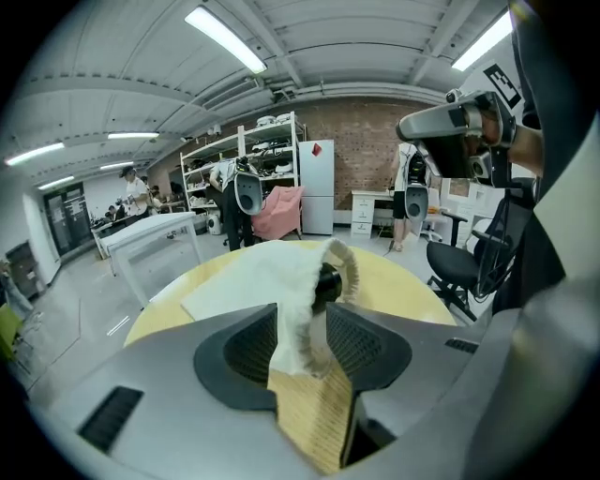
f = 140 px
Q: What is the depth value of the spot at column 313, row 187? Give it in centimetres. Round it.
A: 224 centimetres
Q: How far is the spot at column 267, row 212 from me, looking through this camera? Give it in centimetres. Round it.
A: 217 centimetres
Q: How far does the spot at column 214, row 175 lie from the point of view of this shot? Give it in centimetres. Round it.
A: 148 centimetres
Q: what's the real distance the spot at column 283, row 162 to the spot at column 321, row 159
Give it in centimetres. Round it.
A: 71 centimetres
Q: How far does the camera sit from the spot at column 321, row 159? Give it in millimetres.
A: 2035 millimetres
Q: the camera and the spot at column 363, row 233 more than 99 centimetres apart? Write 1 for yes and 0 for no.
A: 1
